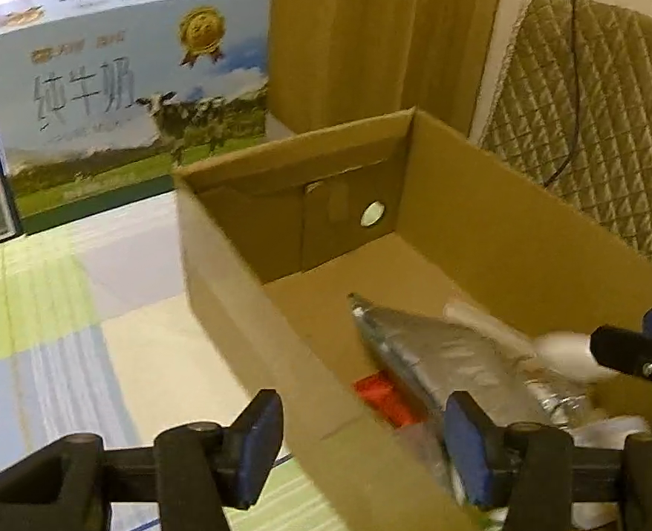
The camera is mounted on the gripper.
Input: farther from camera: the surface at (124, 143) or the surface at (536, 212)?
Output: That would be the surface at (124, 143).
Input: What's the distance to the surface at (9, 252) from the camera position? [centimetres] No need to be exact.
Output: 46cm, roughly.
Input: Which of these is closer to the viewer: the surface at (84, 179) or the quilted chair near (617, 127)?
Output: The surface at (84, 179) is closer to the camera.
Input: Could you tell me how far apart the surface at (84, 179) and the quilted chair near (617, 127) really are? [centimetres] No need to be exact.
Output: Around 66cm, point to point.
